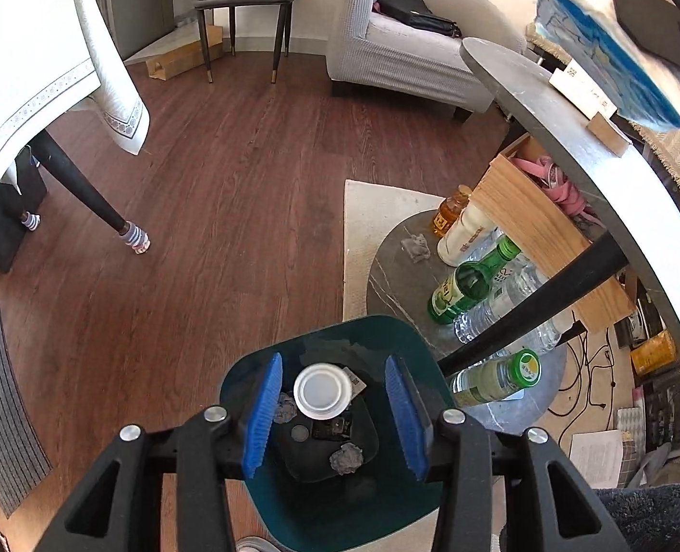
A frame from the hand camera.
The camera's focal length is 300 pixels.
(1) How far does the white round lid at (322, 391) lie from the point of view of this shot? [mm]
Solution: 121
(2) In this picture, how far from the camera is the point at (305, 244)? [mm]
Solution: 680
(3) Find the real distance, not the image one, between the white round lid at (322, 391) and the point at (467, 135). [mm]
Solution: 1296
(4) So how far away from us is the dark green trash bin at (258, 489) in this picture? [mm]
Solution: 226
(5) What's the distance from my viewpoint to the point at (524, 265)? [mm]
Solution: 337
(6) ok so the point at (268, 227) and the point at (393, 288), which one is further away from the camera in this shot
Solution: point at (268, 227)
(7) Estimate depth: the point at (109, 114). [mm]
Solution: 291
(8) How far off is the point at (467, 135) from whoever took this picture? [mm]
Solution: 1087
